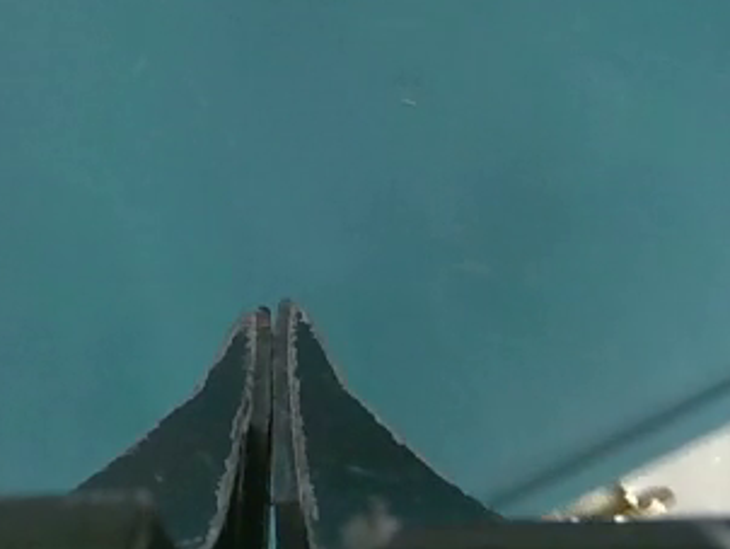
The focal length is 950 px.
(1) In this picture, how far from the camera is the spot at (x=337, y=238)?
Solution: 252 mm
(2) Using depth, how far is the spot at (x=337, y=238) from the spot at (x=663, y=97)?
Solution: 99 mm
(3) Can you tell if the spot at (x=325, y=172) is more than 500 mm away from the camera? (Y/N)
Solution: N
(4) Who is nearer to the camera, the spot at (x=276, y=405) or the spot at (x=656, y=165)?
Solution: the spot at (x=276, y=405)
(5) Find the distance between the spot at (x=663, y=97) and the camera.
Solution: 267 mm
